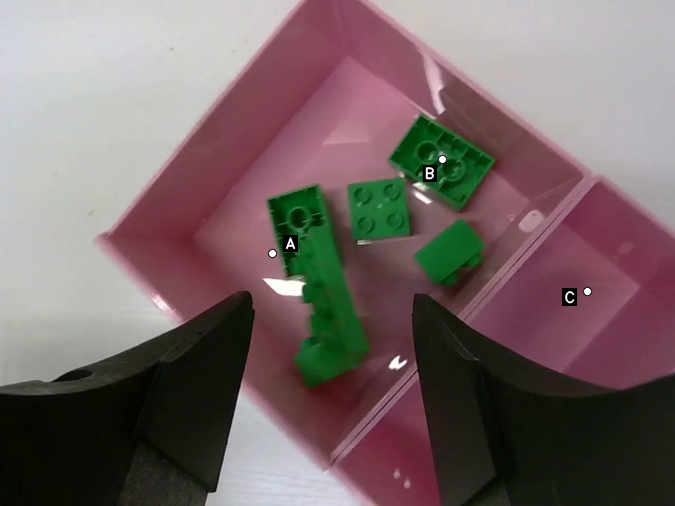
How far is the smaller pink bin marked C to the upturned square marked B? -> about 0.109 meters
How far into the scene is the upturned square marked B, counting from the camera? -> about 0.226 meters
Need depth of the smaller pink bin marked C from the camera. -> about 0.228 meters
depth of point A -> about 0.253 meters
